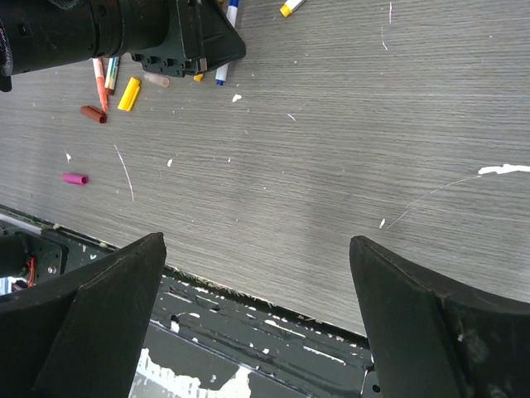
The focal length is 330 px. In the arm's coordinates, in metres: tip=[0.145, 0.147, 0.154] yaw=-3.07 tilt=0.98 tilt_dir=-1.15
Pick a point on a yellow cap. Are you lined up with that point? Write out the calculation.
Yellow cap: pixel (131, 93)
Spot straight below the gripper: (337, 226)
Error right in the image ~ -0.242 m
Error up in the image ~ 0.154 m
Image right, in the arm's axes = (cos(yaw), sin(yaw)) = (cos(-3.07), sin(-3.07)) = (-0.997, -0.072)
Image up, in the arm's axes = (-sin(yaw), cos(yaw)) = (0.072, -0.997)
Move = error right * image right + error up * image up = -0.242 * (-0.997, -0.072) + 0.154 * (0.072, -0.997) = (0.252, -0.136) m
Goal = tip + move = (0.145, 0.147) + (0.252, -0.136) = (0.397, 0.011) m
Length of the move = sqrt(0.252**2 + (-0.136)**2) = 0.286 m
Lined up (within 0.02 m)? 0.286 >= 0.02, so no
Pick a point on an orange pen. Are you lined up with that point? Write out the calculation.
Orange pen: pixel (102, 97)
Spot straight below the gripper: (337, 226)
Error right in the image ~ -0.296 m
Error up in the image ~ 0.158 m
Image right, in the arm's axes = (cos(yaw), sin(yaw)) = (cos(-3.07), sin(-3.07)) = (-0.997, -0.072)
Image up, in the arm's axes = (-sin(yaw), cos(yaw)) = (0.072, -0.997)
Move = error right * image right + error up * image up = -0.296 * (-0.997, -0.072) + 0.158 * (0.072, -0.997) = (0.306, -0.136) m
Goal = tip + move = (0.145, 0.147) + (0.306, -0.136) = (0.451, 0.011) m
Length of the move = sqrt(0.306**2 + (-0.136)**2) = 0.335 m
Lined up (within 0.02 m)? 0.335 >= 0.02, so no
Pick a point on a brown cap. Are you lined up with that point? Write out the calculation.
Brown cap: pixel (89, 111)
Spot straight below the gripper: (337, 226)
Error right in the image ~ -0.318 m
Error up in the image ~ 0.142 m
Image right, in the arm's axes = (cos(yaw), sin(yaw)) = (cos(-3.07), sin(-3.07)) = (-0.997, -0.072)
Image up, in the arm's axes = (-sin(yaw), cos(yaw)) = (0.072, -0.997)
Move = error right * image right + error up * image up = -0.318 * (-0.997, -0.072) + 0.142 * (0.072, -0.997) = (0.327, -0.119) m
Goal = tip + move = (0.145, 0.147) + (0.327, -0.119) = (0.472, 0.028) m
Length of the move = sqrt(0.327**2 + (-0.119)**2) = 0.348 m
Lined up (within 0.02 m)? 0.348 >= 0.02, so no
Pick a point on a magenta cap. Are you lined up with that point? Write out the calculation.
Magenta cap: pixel (72, 178)
Spot straight below the gripper: (337, 226)
Error right in the image ~ -0.353 m
Error up in the image ~ 0.056 m
Image right, in the arm's axes = (cos(yaw), sin(yaw)) = (cos(-3.07), sin(-3.07)) = (-0.997, -0.072)
Image up, in the arm's axes = (-sin(yaw), cos(yaw)) = (0.072, -0.997)
Move = error right * image right + error up * image up = -0.353 * (-0.997, -0.072) + 0.056 * (0.072, -0.997) = (0.356, -0.030) m
Goal = tip + move = (0.145, 0.147) + (0.356, -0.030) = (0.501, 0.117) m
Length of the move = sqrt(0.356**2 + (-0.030)**2) = 0.357 m
Lined up (within 0.02 m)? 0.357 >= 0.02, so no
